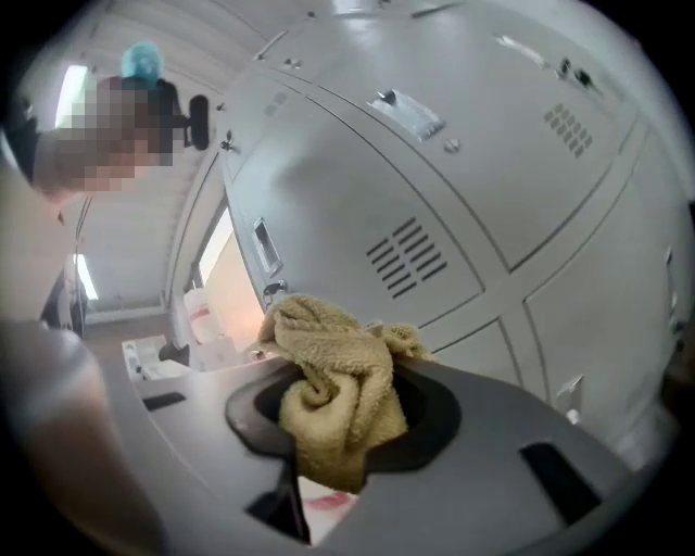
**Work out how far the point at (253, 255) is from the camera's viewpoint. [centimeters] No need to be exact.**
That's 28 centimeters.

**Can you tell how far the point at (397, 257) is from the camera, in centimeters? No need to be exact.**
17 centimeters or so.

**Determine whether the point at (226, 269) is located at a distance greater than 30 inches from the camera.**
yes

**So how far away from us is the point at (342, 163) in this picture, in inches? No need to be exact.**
I'd estimate 7 inches.

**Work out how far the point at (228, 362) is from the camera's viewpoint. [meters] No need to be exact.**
1.02 meters or so.

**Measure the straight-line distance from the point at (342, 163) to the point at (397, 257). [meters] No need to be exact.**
That's roughly 0.14 meters.

